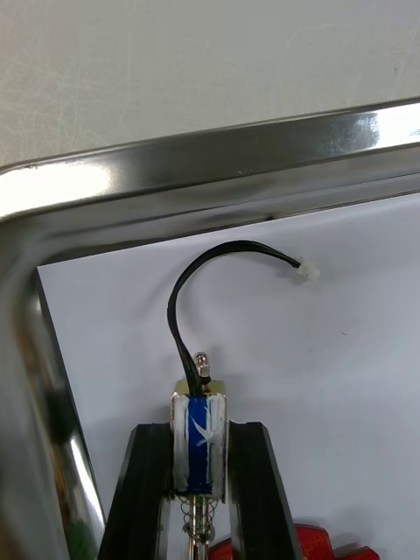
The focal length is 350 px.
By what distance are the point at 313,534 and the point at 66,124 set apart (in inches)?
6.35

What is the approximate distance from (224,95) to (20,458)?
12.3 cm

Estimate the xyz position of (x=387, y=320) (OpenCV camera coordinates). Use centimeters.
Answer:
(6.5, 1.7, 12.0)

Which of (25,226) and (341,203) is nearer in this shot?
(25,226)

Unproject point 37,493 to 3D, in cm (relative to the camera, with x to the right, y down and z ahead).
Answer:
(-4.7, 6.3, 9.7)

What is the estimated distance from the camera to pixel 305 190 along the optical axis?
9.8cm

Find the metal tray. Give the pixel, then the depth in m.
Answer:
[219, 157], 0.080 m

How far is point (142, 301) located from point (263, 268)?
0.04m

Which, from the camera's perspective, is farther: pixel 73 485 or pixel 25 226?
pixel 73 485

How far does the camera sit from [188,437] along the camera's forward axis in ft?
0.31

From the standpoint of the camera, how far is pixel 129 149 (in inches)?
3.05

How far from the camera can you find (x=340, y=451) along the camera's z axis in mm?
122

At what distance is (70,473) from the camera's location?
107 mm

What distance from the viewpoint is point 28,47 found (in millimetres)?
101

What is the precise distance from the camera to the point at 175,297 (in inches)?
4.29

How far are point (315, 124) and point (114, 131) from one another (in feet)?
0.20

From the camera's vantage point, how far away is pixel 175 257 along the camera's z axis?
0.356 ft
